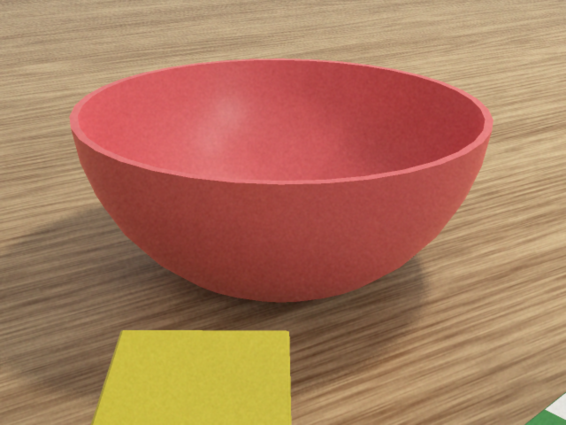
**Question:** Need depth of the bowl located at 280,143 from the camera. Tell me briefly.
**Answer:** Maybe 39.9 centimetres.

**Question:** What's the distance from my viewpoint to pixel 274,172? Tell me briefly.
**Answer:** Depth: 39.6 centimetres.

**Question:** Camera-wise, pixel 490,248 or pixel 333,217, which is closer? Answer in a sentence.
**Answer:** The closer one is pixel 333,217.

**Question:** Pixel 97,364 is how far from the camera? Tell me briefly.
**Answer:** Looks like 28.1 centimetres.

